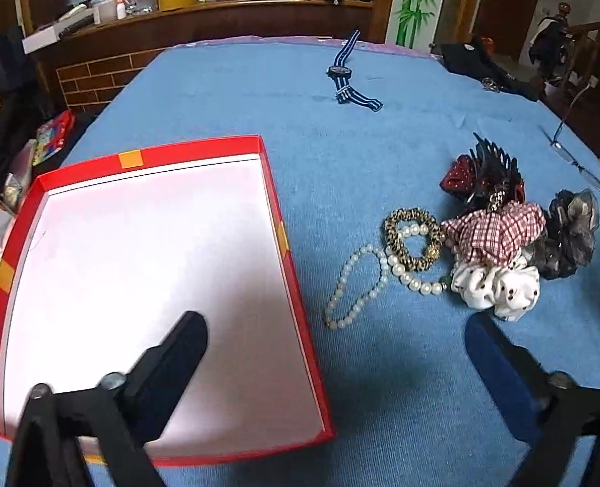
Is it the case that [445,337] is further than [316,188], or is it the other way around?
[316,188]

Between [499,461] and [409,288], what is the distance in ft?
0.499

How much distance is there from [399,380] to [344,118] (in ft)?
1.044

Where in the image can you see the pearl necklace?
(365, 281)

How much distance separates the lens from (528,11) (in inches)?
103.44

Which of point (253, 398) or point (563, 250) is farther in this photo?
point (563, 250)

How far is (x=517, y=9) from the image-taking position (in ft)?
8.735

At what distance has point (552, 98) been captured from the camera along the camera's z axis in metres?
1.988

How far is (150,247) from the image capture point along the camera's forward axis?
0.232m

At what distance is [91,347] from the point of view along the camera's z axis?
0.178 meters

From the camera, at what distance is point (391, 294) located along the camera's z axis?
223 millimetres

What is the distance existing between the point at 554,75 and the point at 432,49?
253.9 cm

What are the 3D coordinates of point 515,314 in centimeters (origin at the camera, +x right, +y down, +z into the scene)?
(15.1, 5.4, 17.9)

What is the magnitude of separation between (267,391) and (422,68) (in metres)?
0.639

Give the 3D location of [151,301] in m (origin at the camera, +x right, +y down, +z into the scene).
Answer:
(-0.109, 0.043, 0.205)

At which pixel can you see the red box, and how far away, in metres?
(280, 237), 0.225 metres

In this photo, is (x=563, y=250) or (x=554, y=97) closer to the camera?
(x=563, y=250)

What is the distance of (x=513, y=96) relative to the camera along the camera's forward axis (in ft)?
1.647

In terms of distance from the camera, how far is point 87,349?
0.177 metres
